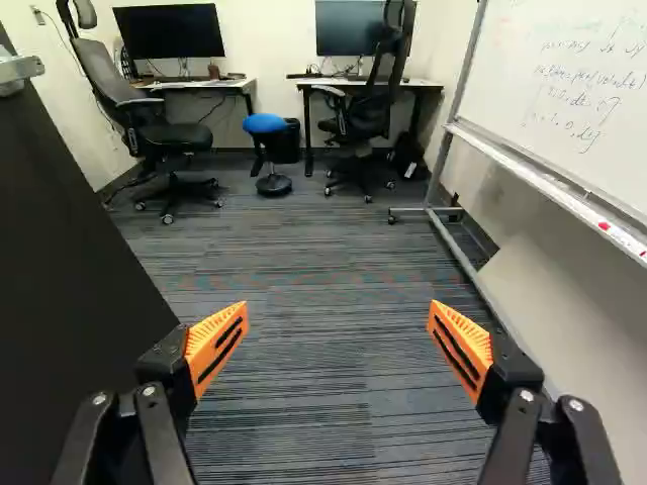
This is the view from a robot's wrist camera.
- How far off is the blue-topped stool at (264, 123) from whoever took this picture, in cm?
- 173.5 centimeters.
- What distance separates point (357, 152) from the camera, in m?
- 2.037 meters.
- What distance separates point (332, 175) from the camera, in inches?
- 97.8 inches.
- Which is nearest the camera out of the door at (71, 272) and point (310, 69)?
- The door at (71, 272).
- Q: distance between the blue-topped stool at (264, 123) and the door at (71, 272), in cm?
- 163.0 centimeters.
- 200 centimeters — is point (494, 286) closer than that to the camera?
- Yes.
